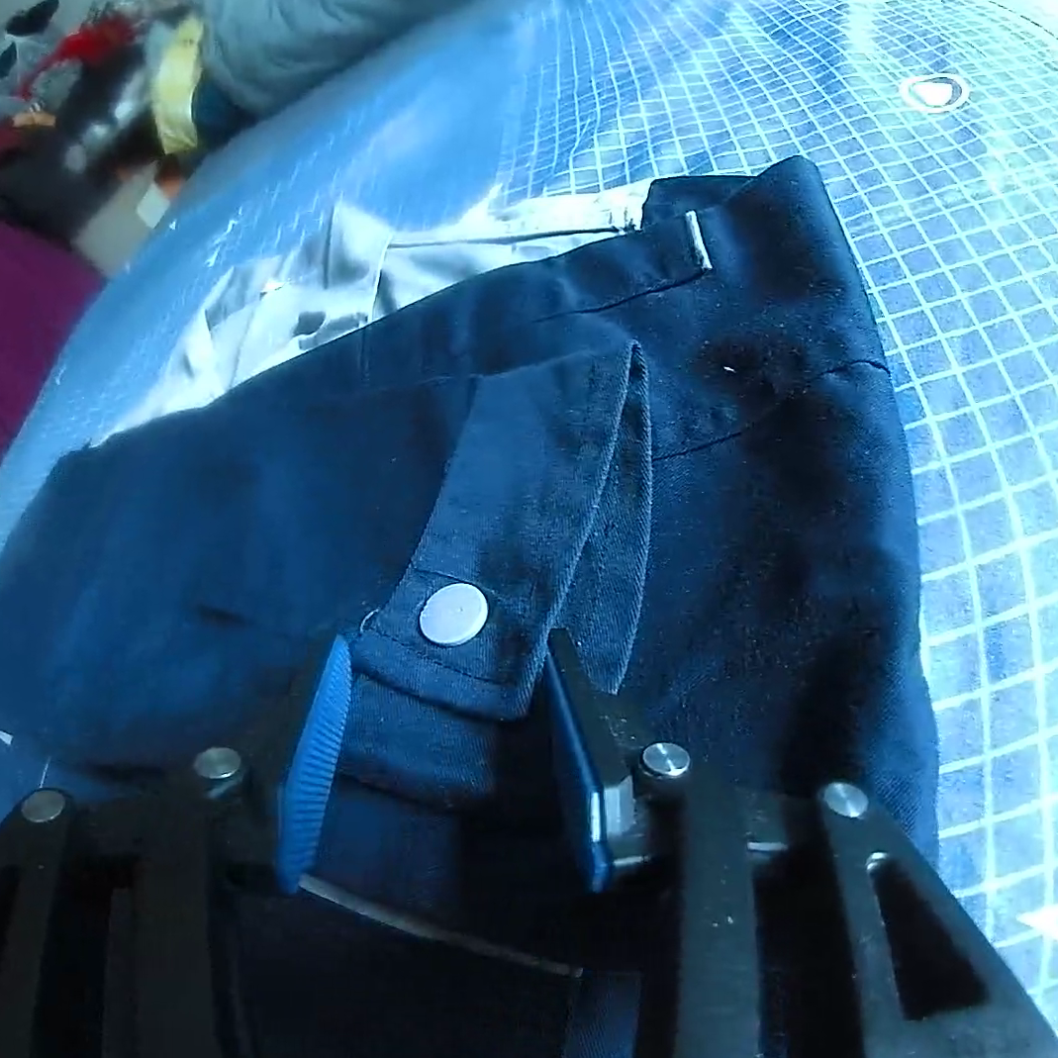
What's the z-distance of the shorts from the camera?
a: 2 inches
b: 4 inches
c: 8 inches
c: 8 inches
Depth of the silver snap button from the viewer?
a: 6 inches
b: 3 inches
a: 6 inches
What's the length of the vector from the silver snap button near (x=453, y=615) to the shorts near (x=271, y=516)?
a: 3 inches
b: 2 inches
a: 3 inches
